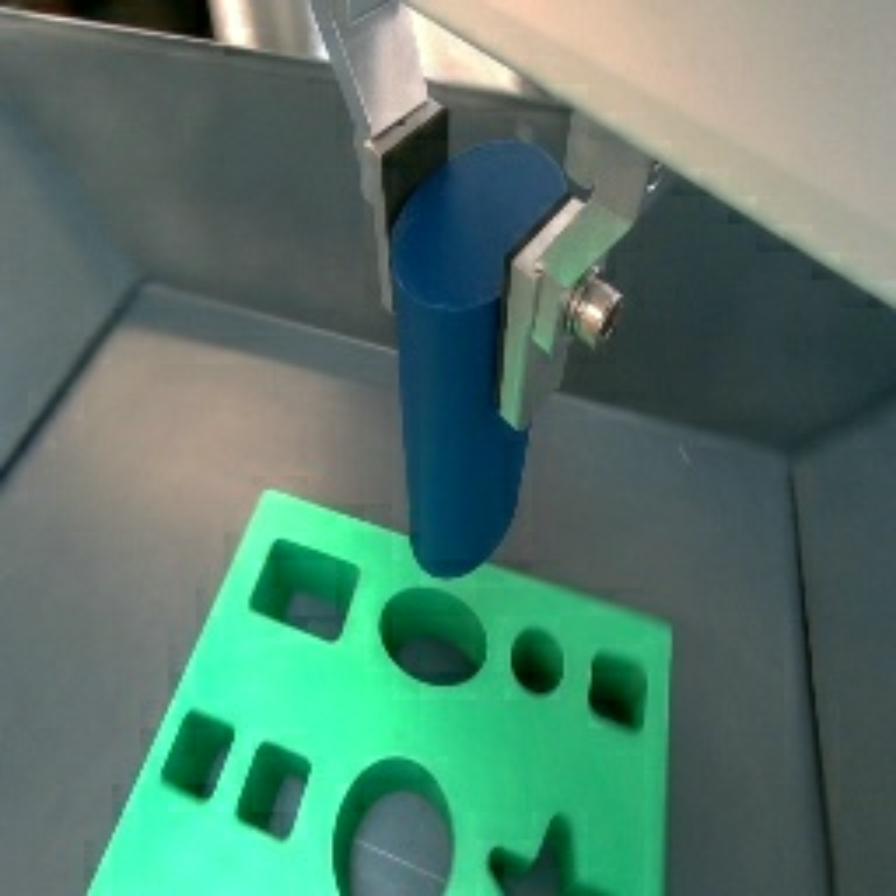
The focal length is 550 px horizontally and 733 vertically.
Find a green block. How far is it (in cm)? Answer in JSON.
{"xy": [558, 726], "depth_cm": 25.5}
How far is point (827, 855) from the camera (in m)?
0.272
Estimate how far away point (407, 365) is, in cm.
13.7
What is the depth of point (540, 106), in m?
0.336
